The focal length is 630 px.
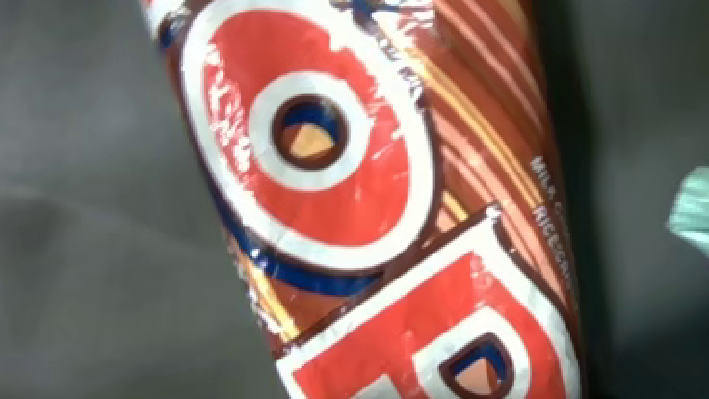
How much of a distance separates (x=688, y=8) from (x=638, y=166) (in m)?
0.021

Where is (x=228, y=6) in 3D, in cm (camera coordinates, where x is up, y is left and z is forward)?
(2.1, 1.3, 7.1)

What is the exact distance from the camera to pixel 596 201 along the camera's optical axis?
81 mm

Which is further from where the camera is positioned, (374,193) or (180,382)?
(180,382)

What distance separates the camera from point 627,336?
8.3 centimetres

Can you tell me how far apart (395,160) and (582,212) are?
1.19 inches

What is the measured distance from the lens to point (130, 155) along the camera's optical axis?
0.094 meters

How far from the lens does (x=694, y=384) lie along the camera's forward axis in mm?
83

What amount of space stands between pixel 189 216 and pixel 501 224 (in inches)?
1.89

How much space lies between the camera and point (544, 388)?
0.223ft

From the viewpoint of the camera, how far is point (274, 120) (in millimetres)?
71

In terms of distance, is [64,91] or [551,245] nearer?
[551,245]

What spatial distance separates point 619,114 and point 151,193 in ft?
0.218

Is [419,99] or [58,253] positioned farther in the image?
[58,253]

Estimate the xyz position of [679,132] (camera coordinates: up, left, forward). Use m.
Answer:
(0.009, -0.043, 0.078)

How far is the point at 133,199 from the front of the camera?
96 mm

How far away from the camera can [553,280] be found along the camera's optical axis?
6.8cm

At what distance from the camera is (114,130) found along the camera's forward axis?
3.70 inches

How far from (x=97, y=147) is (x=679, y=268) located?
8.3cm

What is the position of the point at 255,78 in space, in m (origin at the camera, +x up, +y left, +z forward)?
(0.013, 0.010, 0.071)

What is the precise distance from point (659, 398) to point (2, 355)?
9.9cm
